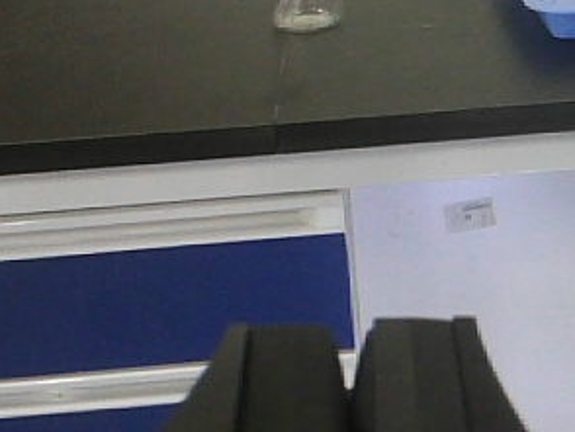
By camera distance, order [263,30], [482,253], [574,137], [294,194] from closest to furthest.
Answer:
[574,137] < [294,194] < [263,30] < [482,253]

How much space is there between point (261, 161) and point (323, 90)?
3.10 inches

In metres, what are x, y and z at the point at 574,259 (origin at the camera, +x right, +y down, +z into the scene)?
(0.345, 0.053, 1.146)

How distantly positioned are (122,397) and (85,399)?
0.030m

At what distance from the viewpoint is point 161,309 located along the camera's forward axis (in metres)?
0.783

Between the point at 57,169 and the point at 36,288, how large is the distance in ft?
0.377

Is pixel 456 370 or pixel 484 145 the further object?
pixel 484 145

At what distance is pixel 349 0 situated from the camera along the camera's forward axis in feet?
3.118

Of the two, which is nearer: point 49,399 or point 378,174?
point 378,174

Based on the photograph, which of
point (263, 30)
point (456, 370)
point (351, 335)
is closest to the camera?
point (456, 370)

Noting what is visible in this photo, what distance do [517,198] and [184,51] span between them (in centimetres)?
46.1

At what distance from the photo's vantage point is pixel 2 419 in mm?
827

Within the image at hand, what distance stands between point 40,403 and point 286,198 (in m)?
0.273

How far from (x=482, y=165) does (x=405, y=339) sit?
61.1cm

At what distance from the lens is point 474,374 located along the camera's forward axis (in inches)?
4.07

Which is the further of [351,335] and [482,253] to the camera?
[482,253]

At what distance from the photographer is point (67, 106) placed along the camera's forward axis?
0.758m

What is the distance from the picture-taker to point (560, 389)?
1230 mm

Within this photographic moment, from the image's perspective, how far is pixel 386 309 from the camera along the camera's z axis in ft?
3.949

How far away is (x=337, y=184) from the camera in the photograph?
28.29 inches

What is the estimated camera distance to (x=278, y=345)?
0.114m

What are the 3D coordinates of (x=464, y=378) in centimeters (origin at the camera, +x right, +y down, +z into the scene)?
(1.9, 1.7, 10.2)

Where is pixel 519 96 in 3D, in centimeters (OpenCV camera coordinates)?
(16.8, -8.5, 68.4)
